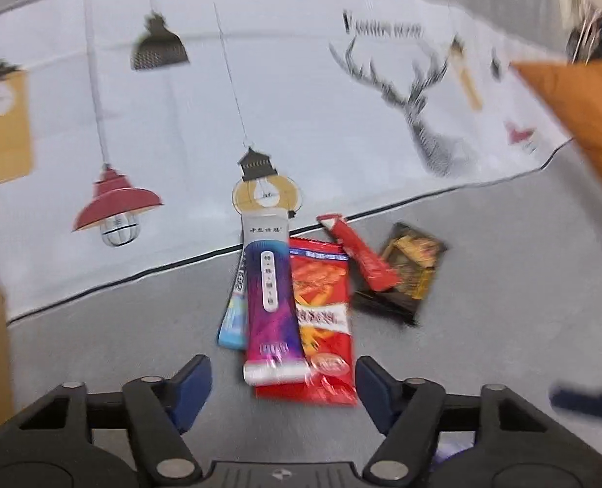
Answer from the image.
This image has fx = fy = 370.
- Find a red packet and give the pixel. Answer in JSON.
- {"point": [324, 320]}
- At which pixel can you see a purple packet, and how far away, in centimetres? Answer in JSON.
- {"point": [271, 301], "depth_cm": 24.0}
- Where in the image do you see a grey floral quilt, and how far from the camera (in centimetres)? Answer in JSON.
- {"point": null, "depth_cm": null}
- Give a pixel on the black-and-gold packet, and its distance along the optical axis in centimetres. Answer in JSON.
- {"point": [407, 276], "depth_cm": 28.0}
- Given 20 cm, is the printed white cloth at (295,135) nearer the camera than that? Answer in JSON.
- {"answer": false}
